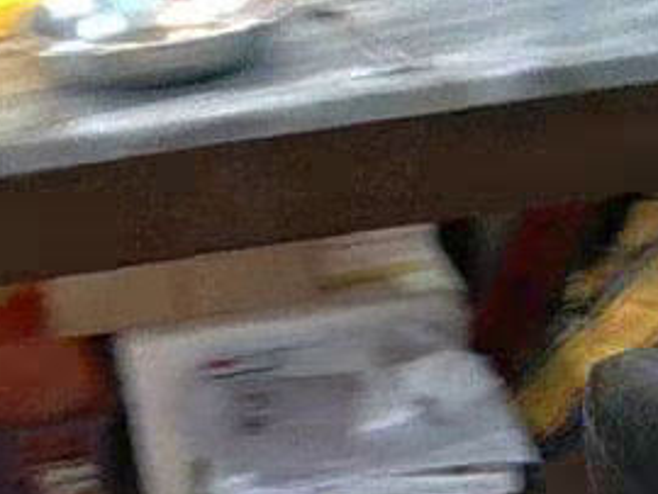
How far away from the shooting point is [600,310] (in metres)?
1.003

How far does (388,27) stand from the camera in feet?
1.878

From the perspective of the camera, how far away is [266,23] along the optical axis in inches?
19.77

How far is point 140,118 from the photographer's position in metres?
0.475

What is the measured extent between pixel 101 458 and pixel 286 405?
11.32 inches

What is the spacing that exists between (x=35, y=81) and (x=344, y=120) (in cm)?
17.5

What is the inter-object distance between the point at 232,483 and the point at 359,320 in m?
0.261

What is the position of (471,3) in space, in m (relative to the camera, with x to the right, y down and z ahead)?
(0.082, -0.144, 0.607)

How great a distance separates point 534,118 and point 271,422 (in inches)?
20.47

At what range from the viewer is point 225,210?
509 millimetres

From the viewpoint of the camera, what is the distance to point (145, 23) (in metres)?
0.585

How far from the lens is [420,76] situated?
50.1 cm

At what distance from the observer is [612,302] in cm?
98.5

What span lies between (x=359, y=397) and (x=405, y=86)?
1.796ft

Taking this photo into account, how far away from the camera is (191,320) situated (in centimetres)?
107.1

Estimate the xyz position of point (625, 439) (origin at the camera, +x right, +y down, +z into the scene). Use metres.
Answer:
(0.028, 0.018, 0.097)

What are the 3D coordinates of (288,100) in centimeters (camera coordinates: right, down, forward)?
(-2.1, -7.1, 48.3)
